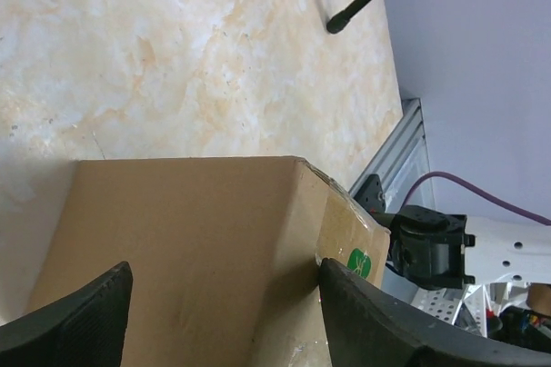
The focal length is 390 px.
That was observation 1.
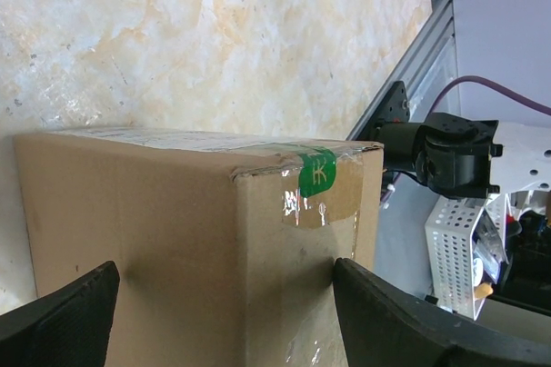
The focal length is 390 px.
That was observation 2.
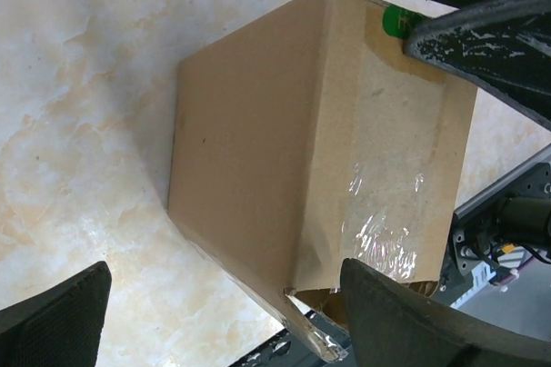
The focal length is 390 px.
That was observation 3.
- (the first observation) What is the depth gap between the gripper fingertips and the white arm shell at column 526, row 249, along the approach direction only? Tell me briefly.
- About 144 millimetres.
